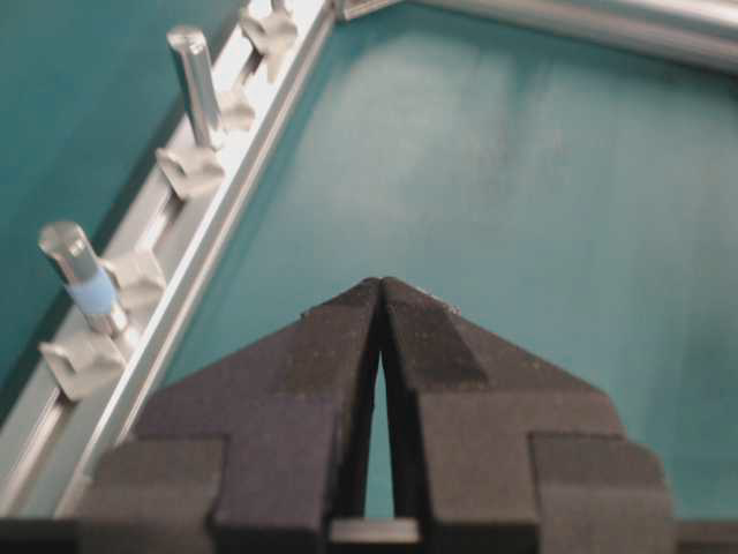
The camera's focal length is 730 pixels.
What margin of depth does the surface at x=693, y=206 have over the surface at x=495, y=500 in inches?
9.6 in
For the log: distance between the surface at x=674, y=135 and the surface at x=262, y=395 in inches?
11.8 in
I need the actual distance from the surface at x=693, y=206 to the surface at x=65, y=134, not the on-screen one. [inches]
10.7 in
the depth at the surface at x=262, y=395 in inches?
3.3 in
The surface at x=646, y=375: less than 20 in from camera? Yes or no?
Yes
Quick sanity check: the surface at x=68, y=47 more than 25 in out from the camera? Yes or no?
No
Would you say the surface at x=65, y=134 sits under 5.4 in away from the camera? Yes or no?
No
